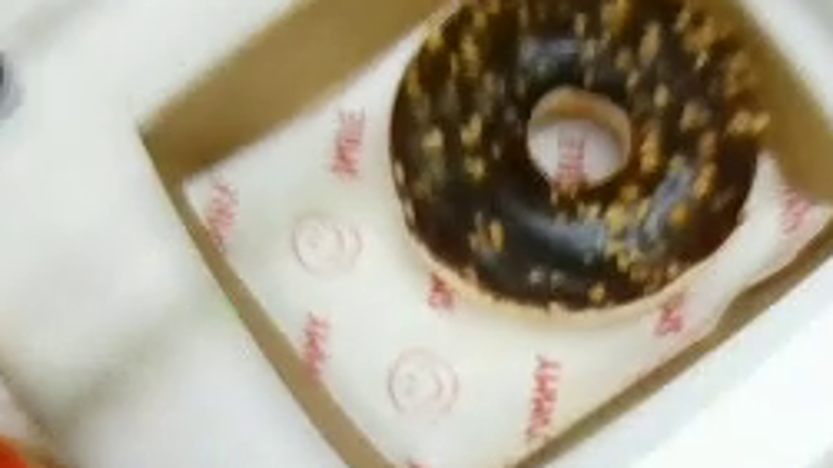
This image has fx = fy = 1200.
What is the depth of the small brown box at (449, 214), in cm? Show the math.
Real span ~ 15.0 cm
Opposite edges: (258, 346), (745, 11)
Span in pixels = sqrt((745 - 258)**2 + (346 - 11)**2) = 591 px
Depth = focal length * real span / span in pixels = 1200 * 15.0 / 591 = 30.5 cm
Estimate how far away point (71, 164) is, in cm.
33.4
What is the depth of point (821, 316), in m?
0.31
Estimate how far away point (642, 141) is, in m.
0.28
